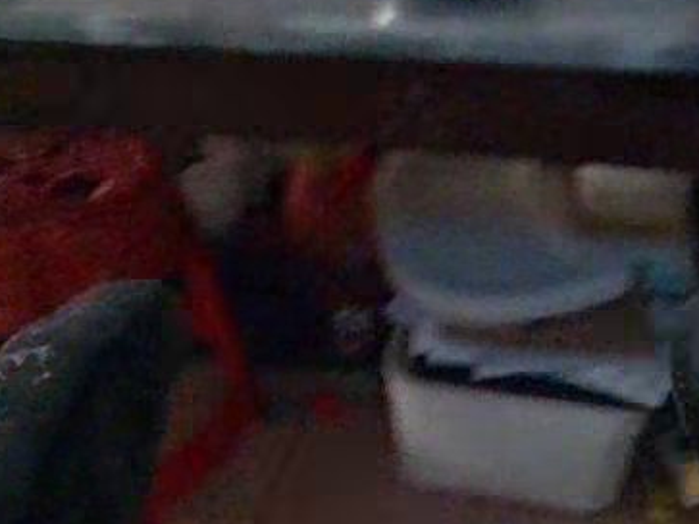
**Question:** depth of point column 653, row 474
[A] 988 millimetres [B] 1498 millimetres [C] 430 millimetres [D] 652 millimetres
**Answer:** A

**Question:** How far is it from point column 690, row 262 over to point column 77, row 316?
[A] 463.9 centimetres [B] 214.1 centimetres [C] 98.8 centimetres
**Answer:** C

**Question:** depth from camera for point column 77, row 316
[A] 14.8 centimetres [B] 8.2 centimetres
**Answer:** B

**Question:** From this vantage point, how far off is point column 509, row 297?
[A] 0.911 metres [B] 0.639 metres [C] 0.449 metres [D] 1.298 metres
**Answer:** A

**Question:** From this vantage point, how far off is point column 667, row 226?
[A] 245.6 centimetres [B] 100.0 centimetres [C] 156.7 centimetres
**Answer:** B

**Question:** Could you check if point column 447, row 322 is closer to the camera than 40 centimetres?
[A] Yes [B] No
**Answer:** B

